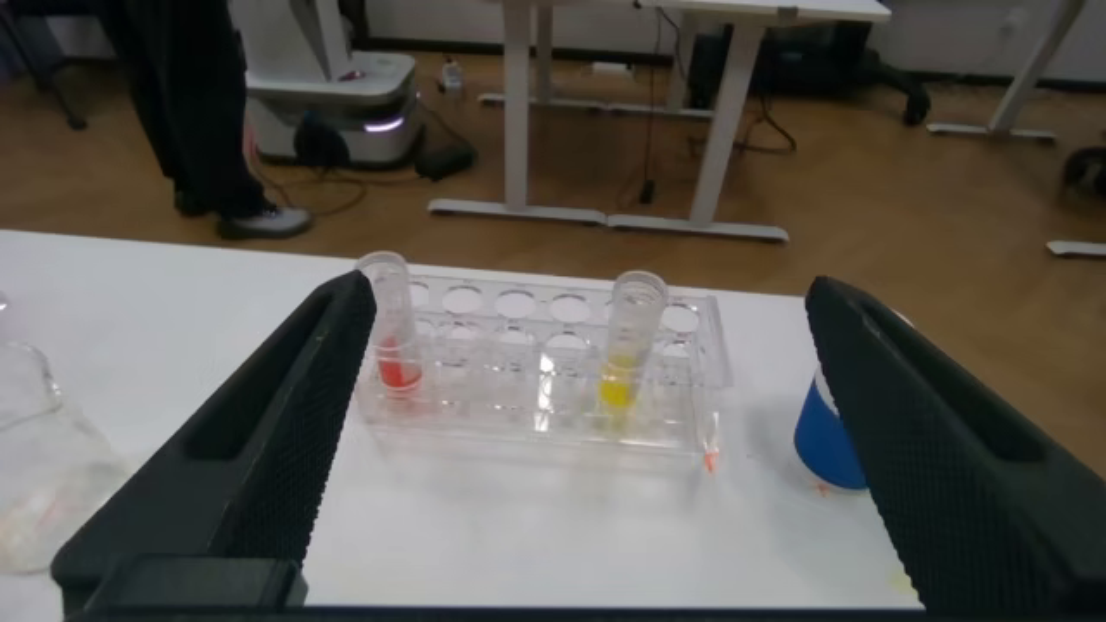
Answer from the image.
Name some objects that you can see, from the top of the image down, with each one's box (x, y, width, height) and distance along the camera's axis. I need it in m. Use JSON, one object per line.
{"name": "white desk", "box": [429, 0, 461, 242], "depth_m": 1.488}
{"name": "white desk", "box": [928, 0, 157, 142], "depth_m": 2.343}
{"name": "white mobile robot base", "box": [233, 0, 190, 168], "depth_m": 1.886}
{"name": "black office chair", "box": [688, 21, 243, 105], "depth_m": 2.667}
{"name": "small plastic bottle", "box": [441, 57, 22, 38], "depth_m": 2.565}
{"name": "black office chair", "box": [1063, 147, 43, 52], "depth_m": 2.254}
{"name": "white desk", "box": [0, 232, 918, 390], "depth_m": 0.441}
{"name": "white desk", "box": [1046, 240, 60, 17], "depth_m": 1.812}
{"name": "test tube with red liquid", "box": [356, 252, 66, 140], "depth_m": 0.343}
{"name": "test tube with yellow liquid", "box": [600, 271, 67, 159], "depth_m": 0.325}
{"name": "clear plastic tube rack", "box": [354, 275, 377, 195], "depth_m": 0.394}
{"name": "blue and white cup", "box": [793, 366, 75, 125], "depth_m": 0.348}

